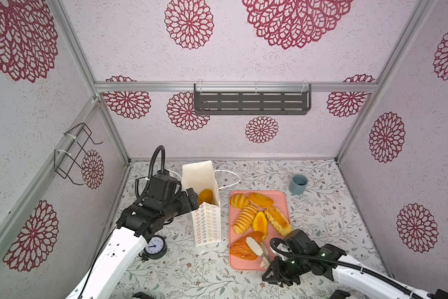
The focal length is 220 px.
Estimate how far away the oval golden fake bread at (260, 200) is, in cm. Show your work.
Physical span ~ 11.3 cm
Edge pixels: (248, 196), (272, 205)
Span in the image = sqrt((272 - 248)**2 + (205 - 196)**2) = 26 px
Distance from the camera = focal length * physical span / span in the image = 220 * 11.3 / 26 = 95.6 cm
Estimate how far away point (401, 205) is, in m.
0.859
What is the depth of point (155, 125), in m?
1.116
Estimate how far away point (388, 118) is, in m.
0.924
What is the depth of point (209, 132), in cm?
115.7
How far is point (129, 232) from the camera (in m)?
0.476
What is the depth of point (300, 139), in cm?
119.4
